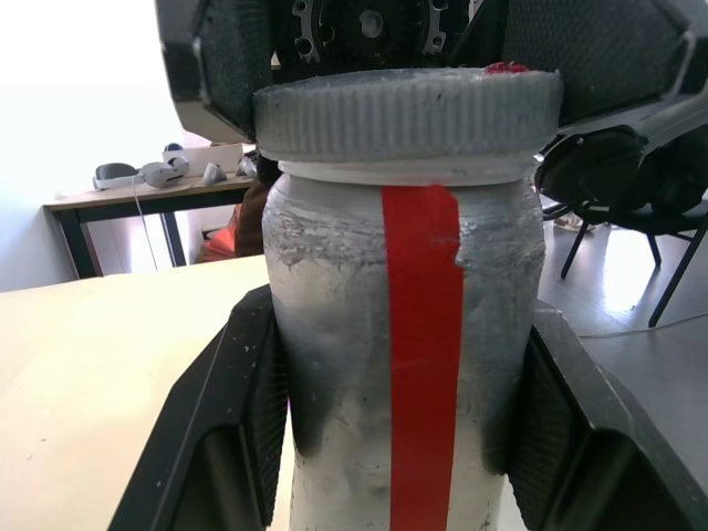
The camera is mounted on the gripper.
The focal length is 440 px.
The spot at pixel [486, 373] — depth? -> Roughly 6.5 cm
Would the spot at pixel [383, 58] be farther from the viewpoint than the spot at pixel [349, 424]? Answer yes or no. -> Yes
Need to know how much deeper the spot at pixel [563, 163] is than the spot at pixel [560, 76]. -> Roughly 22.8 cm
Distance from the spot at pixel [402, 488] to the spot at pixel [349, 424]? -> Roughly 1.6 cm
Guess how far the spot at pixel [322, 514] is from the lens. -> Roughly 8.1 cm
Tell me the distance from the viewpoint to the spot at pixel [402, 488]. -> Roughly 7.3 cm
